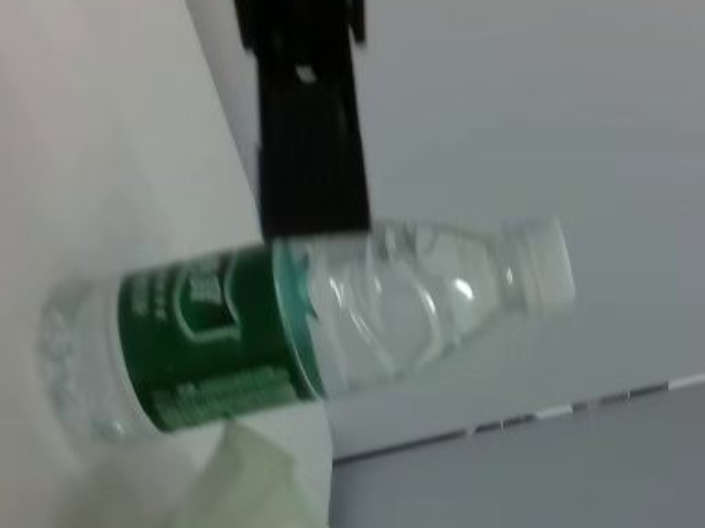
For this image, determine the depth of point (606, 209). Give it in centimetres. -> 77.1
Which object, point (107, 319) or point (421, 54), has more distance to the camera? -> point (421, 54)
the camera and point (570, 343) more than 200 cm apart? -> no
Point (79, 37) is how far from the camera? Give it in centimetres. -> 50.2
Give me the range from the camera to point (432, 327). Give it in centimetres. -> 36.8
